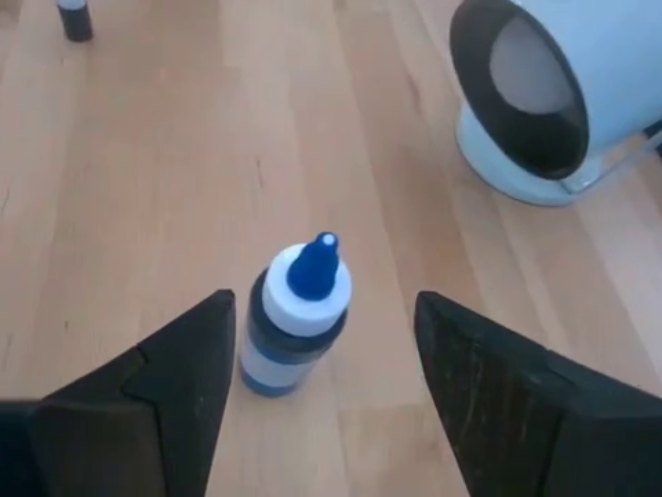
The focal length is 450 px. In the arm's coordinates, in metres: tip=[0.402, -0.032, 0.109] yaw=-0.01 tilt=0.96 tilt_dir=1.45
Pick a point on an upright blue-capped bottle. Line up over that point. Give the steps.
Upright blue-capped bottle: pixel (294, 320)
Spot straight below the gripper: (272, 427)
Offset right in the picture ≈ -0.004 m
Offset up in the picture ≈ 0.012 m
Picture right, in the arm's axes = (cos(yaw), sin(yaw)) = (cos(-0.01), sin(-0.01)) = (1.000, -0.010)
Picture up, in the arm's axes = (-sin(yaw), cos(yaw)) = (0.010, 1.000)
Move = offset right × picture right + offset up × picture up = -0.004 × (1.000, -0.010) + 0.012 × (0.010, 1.000) = (-0.004, 0.012) m
New position = tip + move = (0.402, -0.032) + (-0.004, 0.012) = (0.398, -0.020) m
Distance to move = √((-0.004)² + 0.012²) = 0.013 m
Lined up to begin with (within 0.02 m)? 0.013 < 0.02, so yes
